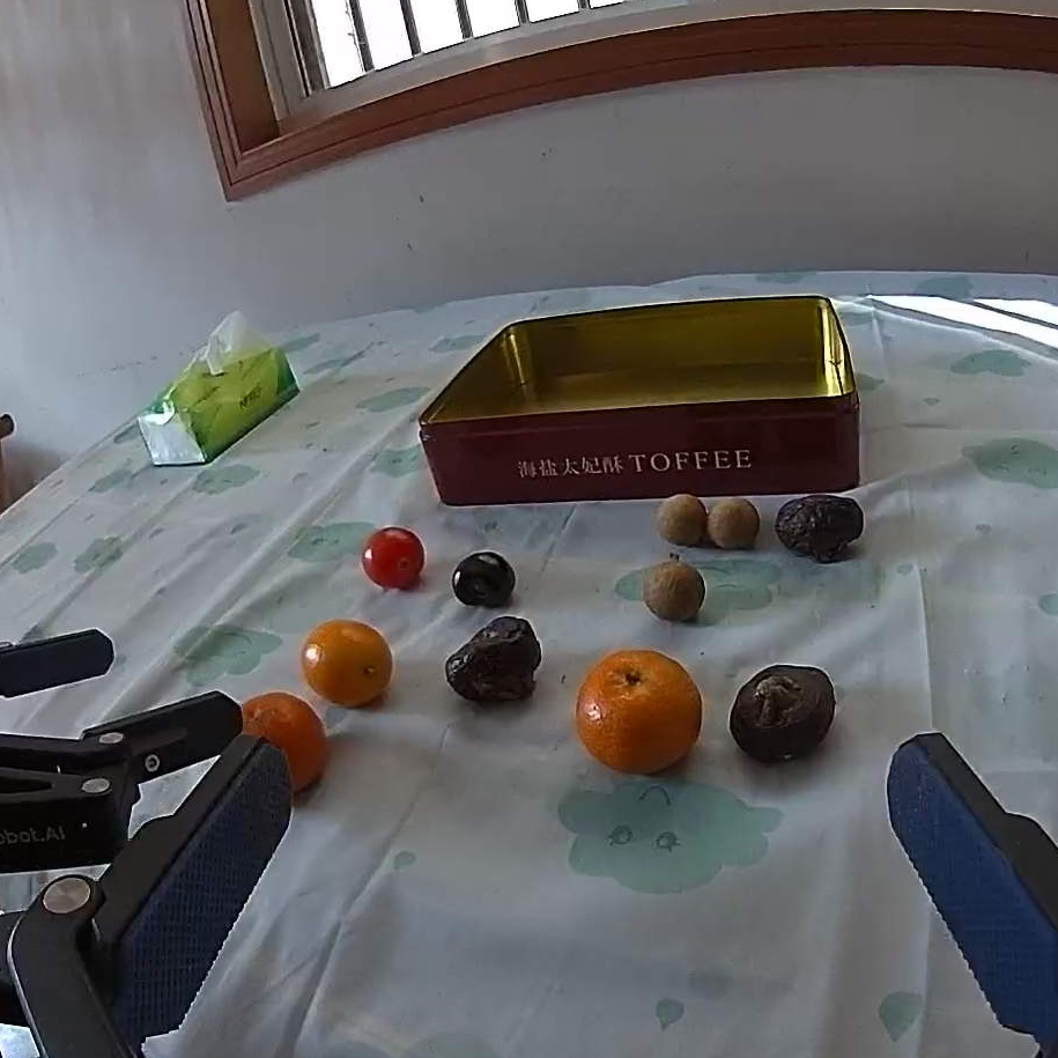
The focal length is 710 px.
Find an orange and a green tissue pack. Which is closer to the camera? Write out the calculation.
Orange: pixel (636, 705), depth ~ 21.4 cm
Green tissue pack: pixel (237, 376), depth ~ 57.8 cm
Depths: 21.4 < 57.8
Closer to the camera: orange
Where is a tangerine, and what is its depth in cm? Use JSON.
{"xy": [282, 720], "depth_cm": 23.6}
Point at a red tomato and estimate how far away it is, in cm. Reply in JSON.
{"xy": [392, 554], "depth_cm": 33.0}
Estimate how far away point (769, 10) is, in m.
0.670
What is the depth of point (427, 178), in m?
0.855
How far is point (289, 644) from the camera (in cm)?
31.9
